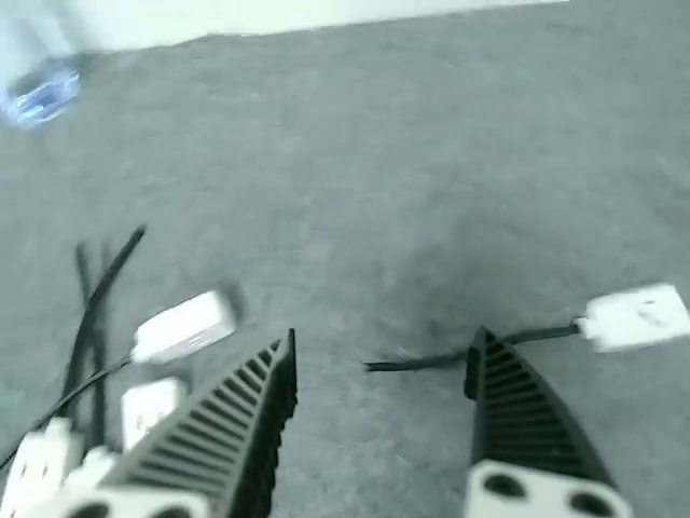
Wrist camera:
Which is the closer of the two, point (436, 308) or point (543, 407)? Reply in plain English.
It looks like point (543, 407) is nearer.
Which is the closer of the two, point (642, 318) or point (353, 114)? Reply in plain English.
It looks like point (642, 318) is nearer.
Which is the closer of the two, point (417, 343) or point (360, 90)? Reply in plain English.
It looks like point (417, 343) is nearer.
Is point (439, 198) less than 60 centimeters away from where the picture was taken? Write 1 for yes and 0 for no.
1
